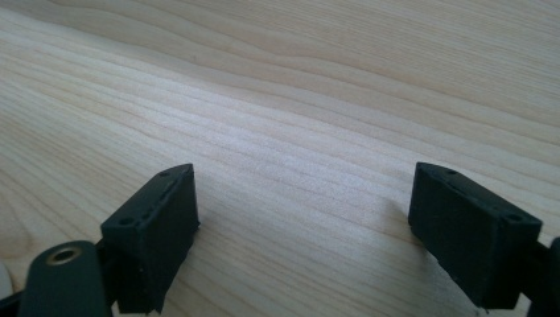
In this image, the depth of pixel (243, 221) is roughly 4.2 in.
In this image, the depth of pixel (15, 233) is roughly 4.1 in.
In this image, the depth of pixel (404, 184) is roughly 4.5 in.
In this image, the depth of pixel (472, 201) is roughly 2.7 in.
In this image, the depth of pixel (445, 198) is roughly 3.0 in.
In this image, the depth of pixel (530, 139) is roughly 4.9 in.
